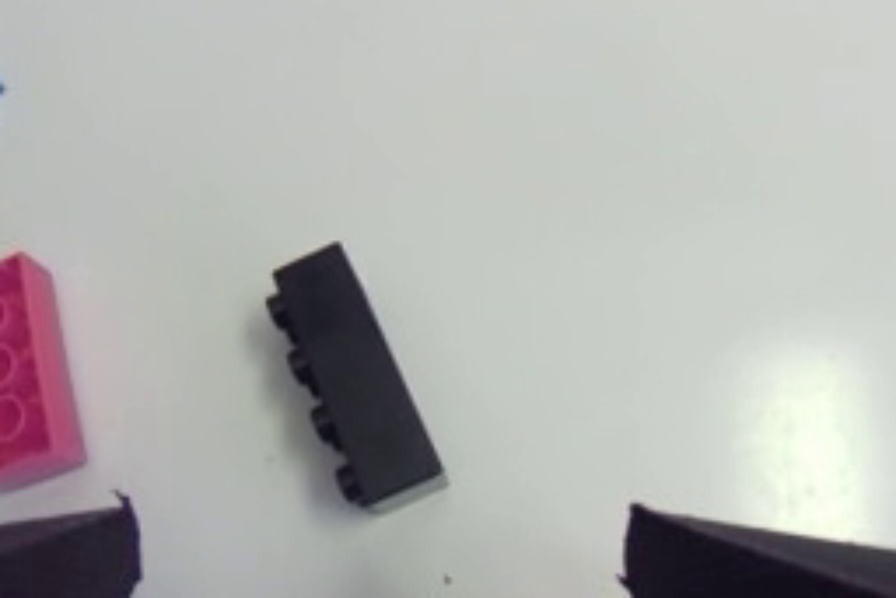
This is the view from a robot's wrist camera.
### distance from camera to the black brick?
187 mm

### Estimate the actual length of the black brick.
64 mm

### How wide does the black brick measure?
21 mm

